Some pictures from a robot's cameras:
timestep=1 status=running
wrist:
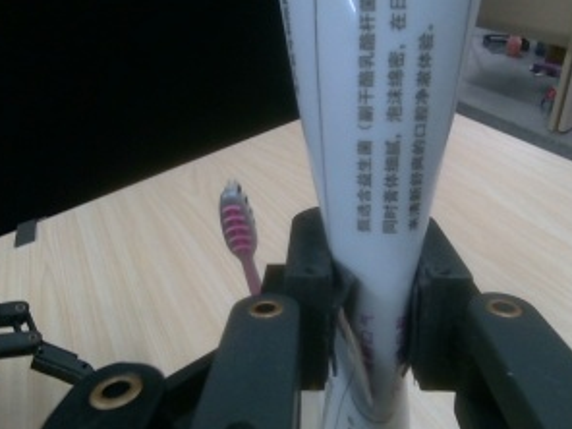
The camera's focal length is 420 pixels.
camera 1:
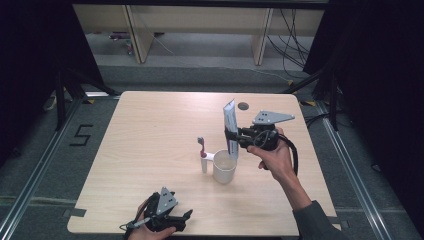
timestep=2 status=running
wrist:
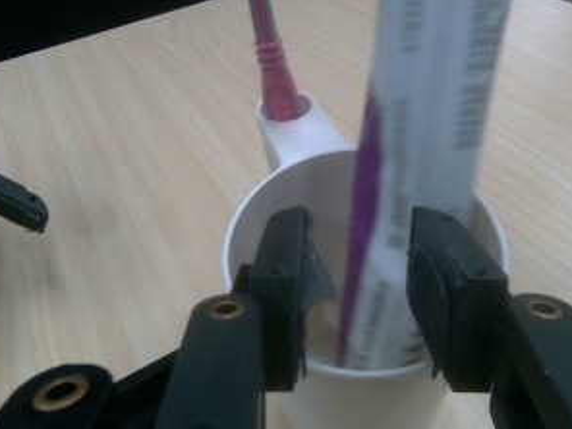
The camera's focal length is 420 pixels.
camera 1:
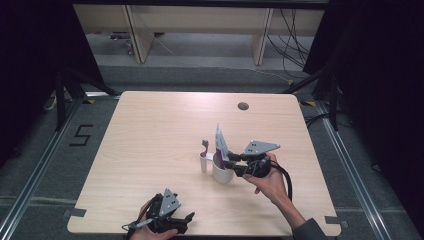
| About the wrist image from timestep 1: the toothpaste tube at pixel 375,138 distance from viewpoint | 2.5 in |
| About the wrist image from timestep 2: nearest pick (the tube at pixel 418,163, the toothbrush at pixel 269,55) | the tube |
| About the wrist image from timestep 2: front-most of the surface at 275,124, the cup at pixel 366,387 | the cup at pixel 366,387 |
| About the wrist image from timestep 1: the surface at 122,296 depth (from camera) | 15.6 in |
